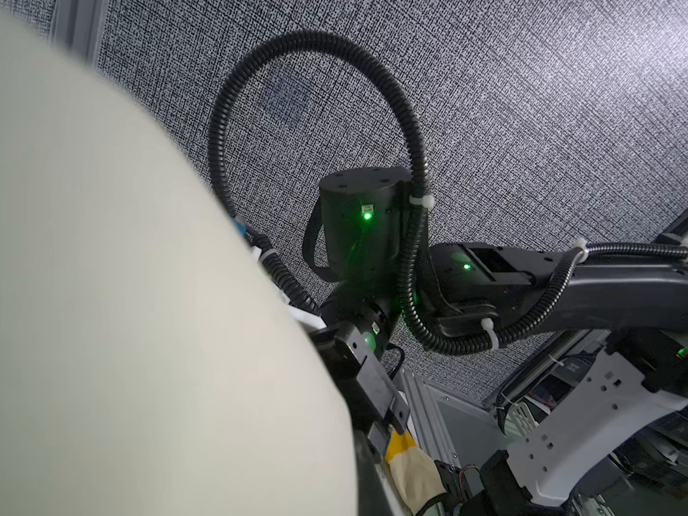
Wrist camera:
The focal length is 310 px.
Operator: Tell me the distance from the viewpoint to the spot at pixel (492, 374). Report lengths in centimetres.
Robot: 73.6 centimetres
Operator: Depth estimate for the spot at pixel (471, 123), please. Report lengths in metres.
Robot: 0.509 metres
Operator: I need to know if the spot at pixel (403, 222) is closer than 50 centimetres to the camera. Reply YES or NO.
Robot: YES
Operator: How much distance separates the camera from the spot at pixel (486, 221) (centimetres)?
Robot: 58.1 centimetres
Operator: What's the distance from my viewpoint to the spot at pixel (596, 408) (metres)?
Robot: 0.350 metres
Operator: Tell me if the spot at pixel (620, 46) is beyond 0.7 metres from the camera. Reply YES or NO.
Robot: NO
